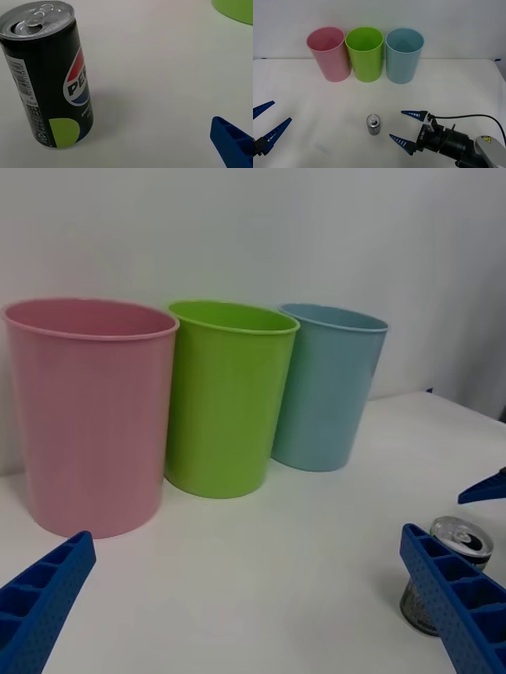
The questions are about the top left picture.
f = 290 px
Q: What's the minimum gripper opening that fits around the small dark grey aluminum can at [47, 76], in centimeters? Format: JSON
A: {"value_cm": 5.0}
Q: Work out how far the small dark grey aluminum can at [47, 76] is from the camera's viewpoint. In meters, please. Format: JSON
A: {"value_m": 0.186}
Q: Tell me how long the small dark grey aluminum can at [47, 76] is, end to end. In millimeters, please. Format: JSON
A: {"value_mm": 115}
